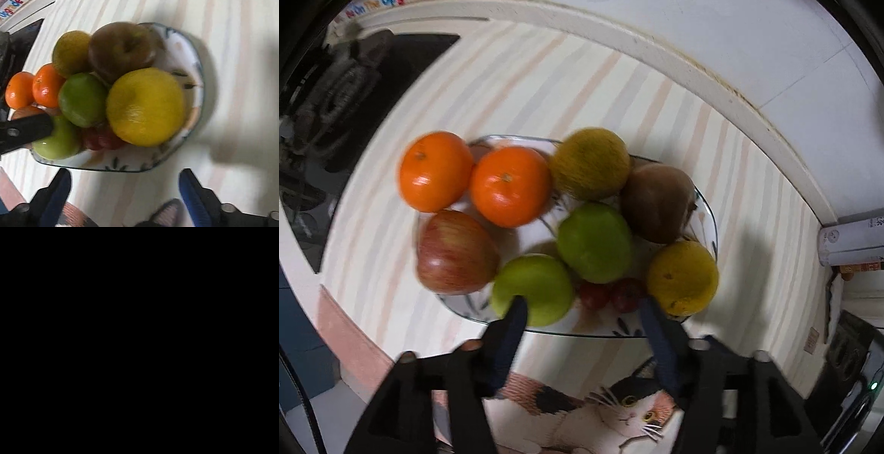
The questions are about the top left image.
> Which is closer to where the photo was taken from, the patterned plate near [197, 76] or the fuzzy yellow-green fruit near [72, 52]? Reply in plain English.
I'd say the patterned plate.
> i need the depth for the striped tablecloth near [259, 40]
Measure in metres. Reply in plain English.
Around 0.149 m.
> In this image, is the brown fruit near [123, 49] over 0.08 m away from the camera? (Y/N)
Y
